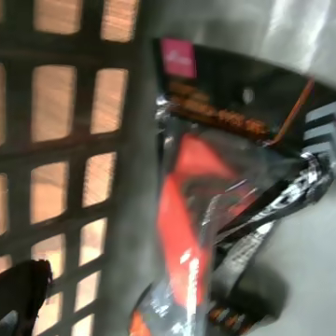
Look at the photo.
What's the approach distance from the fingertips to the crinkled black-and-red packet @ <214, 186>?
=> 0.029 meters more.
